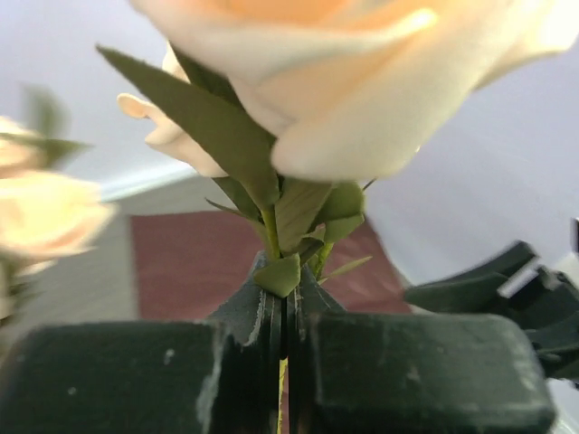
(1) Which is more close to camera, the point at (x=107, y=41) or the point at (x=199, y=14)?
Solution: The point at (x=199, y=14).
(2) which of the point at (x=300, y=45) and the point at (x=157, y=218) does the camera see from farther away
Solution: The point at (x=157, y=218).
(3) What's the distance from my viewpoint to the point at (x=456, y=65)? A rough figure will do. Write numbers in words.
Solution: Six centimetres.
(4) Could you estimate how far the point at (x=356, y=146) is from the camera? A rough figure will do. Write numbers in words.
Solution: Seven centimetres.
